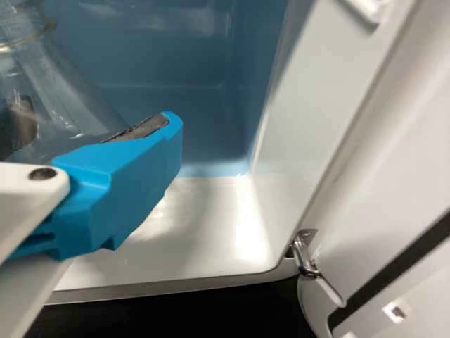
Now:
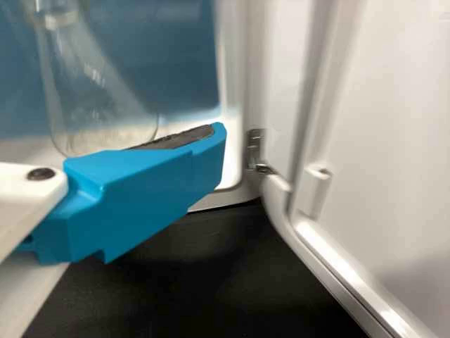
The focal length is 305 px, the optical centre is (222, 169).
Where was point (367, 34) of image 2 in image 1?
out of view
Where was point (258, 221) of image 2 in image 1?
[285, 306]
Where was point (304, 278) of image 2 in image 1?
out of view
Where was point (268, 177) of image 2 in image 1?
[317, 281]
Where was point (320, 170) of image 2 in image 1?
[394, 309]
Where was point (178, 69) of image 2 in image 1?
[198, 103]
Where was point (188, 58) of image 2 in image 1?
[209, 91]
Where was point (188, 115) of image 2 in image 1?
[212, 168]
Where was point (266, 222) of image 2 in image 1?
[294, 308]
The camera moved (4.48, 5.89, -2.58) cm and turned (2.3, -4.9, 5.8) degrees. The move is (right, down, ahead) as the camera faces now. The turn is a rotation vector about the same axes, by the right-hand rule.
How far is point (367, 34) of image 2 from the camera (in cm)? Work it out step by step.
In image 1: out of view, so can't triangulate
Depth by eye ≈ 10.6 cm
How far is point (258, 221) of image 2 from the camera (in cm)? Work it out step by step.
In image 1: (285, 306)
Lens distortion: small
Corrected for the turn = (285, 306) rotated by (-2.3, 4.9, -5.8) degrees = (329, 316)
Disparity in y = 316 − 221 = 95 px
Pixels from centre = 316 − 169 = 147 px
Depth = (focal length × move down − pixels from centre × move ahead) ÷ disparity = (305 × 5.89 − 147 × (-2.58)) ÷ 95 = (1796.45 − (-379.26)) ÷ 95 = 2175.71 ÷ 95 = 22.9 cm
